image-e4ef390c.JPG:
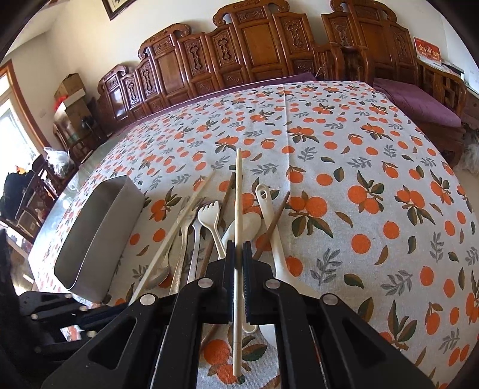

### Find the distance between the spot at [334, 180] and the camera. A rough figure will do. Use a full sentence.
The spot at [334, 180] is at a depth of 20 cm.

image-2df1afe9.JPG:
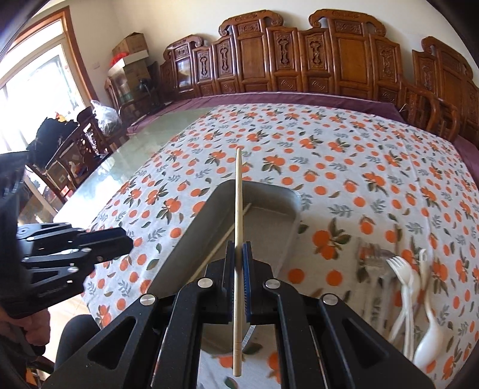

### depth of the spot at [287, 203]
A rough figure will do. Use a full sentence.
The depth at the spot at [287, 203] is 25 cm.

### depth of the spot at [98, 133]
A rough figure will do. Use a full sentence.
The spot at [98, 133] lies at roughly 95 cm from the camera.

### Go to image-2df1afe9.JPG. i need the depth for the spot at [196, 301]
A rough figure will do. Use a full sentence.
The z-distance from the camera to the spot at [196, 301] is 7 cm.

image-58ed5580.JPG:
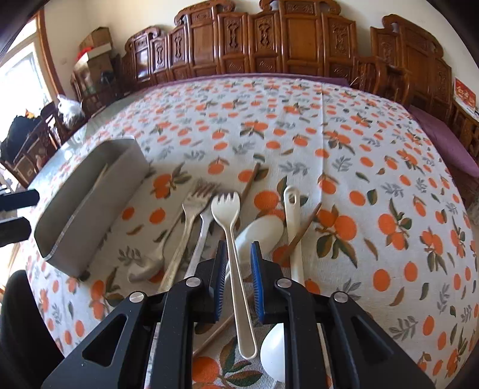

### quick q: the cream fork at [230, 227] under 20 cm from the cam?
yes

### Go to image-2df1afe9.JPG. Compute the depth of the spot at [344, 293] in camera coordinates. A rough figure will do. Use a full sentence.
The depth at the spot at [344, 293] is 17 cm.

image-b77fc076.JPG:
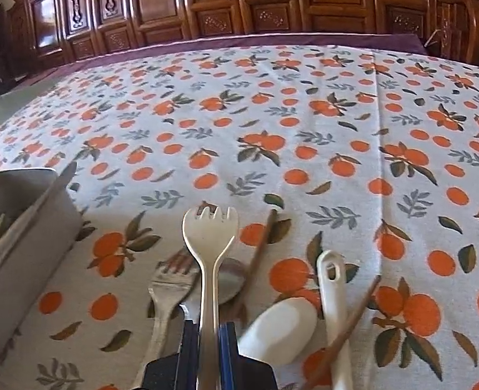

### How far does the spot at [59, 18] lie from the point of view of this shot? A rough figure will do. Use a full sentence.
Looking through the camera, the spot at [59, 18] is about 143 cm away.

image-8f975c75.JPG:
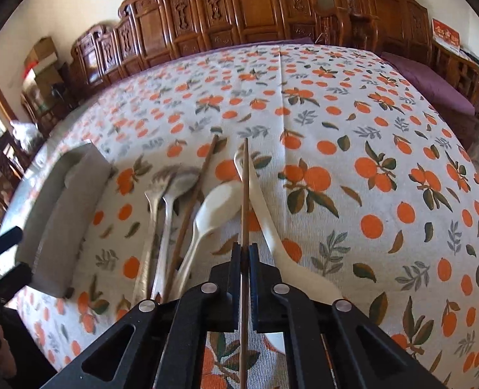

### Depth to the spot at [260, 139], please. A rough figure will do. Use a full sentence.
By my estimate, the spot at [260, 139] is 21 cm from the camera.

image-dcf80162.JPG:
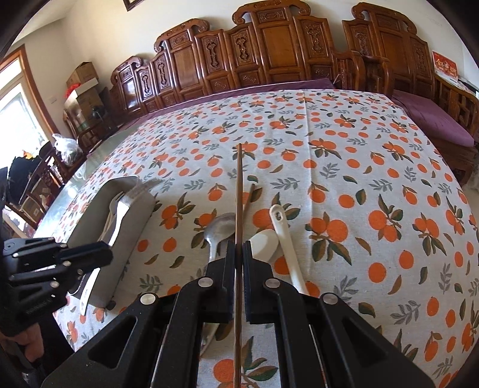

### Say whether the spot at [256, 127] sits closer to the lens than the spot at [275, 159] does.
no

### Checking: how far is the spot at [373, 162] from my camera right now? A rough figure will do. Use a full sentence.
Seen from the camera, the spot at [373, 162] lies at a depth of 22 cm.

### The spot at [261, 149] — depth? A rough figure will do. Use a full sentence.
By my estimate, the spot at [261, 149] is 30 cm from the camera.

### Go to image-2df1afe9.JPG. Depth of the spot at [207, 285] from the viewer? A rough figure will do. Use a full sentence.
The distance between the lens and the spot at [207, 285] is 8 cm.

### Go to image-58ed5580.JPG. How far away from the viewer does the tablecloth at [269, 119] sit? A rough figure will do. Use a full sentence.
From where the picture was taken, the tablecloth at [269, 119] is about 30 cm away.

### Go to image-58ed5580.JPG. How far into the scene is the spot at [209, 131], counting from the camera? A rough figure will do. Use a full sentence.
The estimated depth of the spot at [209, 131] from the camera is 30 cm.

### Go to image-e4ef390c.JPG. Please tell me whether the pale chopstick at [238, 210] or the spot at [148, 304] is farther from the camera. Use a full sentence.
Seen from the camera, of the pale chopstick at [238, 210] and the spot at [148, 304] the further one is the pale chopstick at [238, 210].

